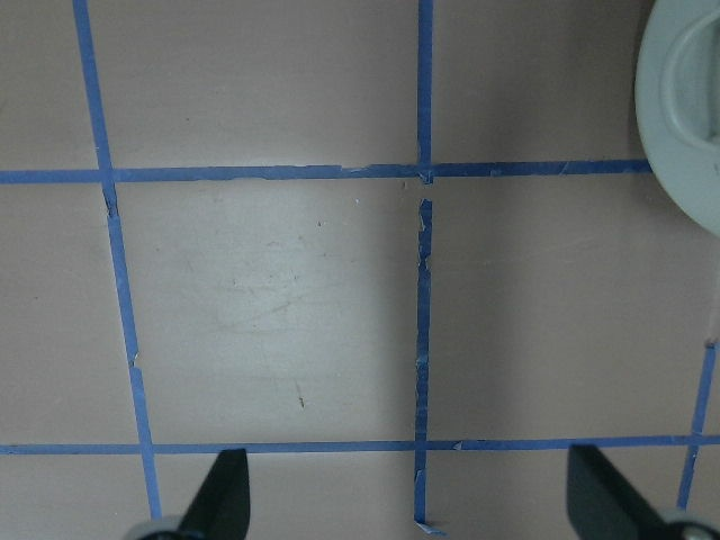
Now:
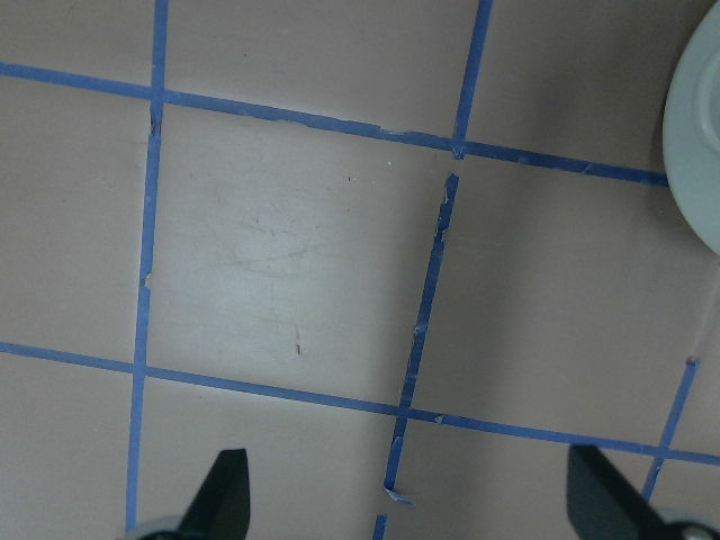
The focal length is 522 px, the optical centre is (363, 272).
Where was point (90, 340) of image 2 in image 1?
[92, 428]
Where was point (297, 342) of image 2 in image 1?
[299, 395]
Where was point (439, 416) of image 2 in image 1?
[457, 443]
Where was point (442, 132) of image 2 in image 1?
[406, 159]
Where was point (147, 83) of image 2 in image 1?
[94, 166]
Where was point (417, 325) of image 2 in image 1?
[418, 357]
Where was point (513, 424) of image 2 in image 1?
[535, 438]
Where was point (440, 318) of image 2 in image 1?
[440, 347]
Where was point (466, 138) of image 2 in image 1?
[432, 161]
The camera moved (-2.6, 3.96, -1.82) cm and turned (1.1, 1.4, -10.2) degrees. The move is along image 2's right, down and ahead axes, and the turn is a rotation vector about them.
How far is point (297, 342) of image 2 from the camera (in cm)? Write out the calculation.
Match in image 1: (299, 395)
Lens distortion: small
Corrected for the turn = (299, 395) rotated by (-1.1, -1.4, 10.2) degrees = (264, 392)
Disparity in y = 392 − 342 = 50 px
Pixels from centre = 392 − 272 = 120 px
Depth = (focal length × move down − pixels from centre × move ahead) ÷ disparity = (522 × 3.96 − 120 × (-1.82)) ÷ 50 = (2067.12 − (-218.4)) ÷ 50 = 2285.52 ÷ 50 = 45.7 cm
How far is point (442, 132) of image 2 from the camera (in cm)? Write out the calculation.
Match in image 1: (406, 159)
Lens distortion: small
Corrected for the turn = (406, 159) rotated by (-1.1, -1.4, 10.2) degrees = (411, 178)
Disparity in y = 178 − 132 = 46 px
Pixels from centre = 178 − 272 = -94 px
Depth = (focal length × move down − pixels from centre × move ahead) ÷ disparity = (522 × 3.96 − (-94) × (-1.82)) ÷ 46 = (2067.12 − 171.08) ÷ 46 = 1896.04 ÷ 46 = 41.2 cm
